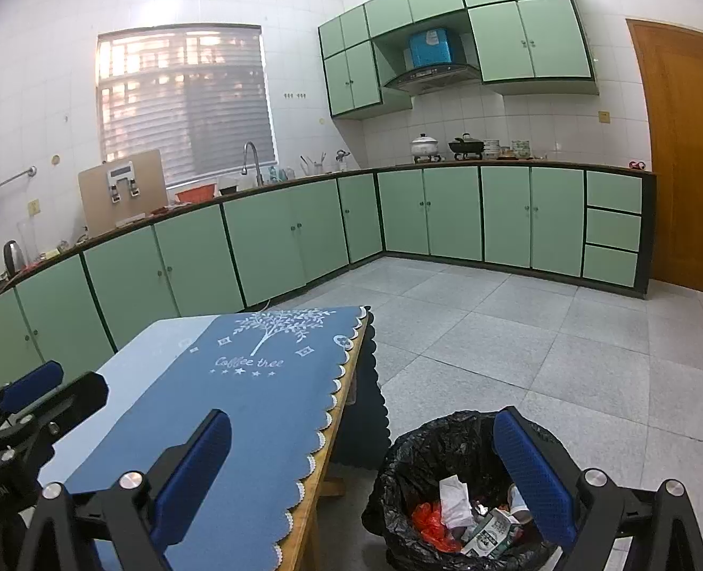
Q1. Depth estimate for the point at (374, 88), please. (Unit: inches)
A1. 98 in.

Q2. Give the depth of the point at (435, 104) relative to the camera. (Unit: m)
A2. 2.60 m.

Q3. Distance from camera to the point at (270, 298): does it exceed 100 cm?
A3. Yep.

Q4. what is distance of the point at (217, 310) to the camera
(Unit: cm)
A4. 190 cm.

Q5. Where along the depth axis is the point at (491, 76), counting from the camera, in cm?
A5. 178 cm.

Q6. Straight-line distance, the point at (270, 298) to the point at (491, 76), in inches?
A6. 86 in.

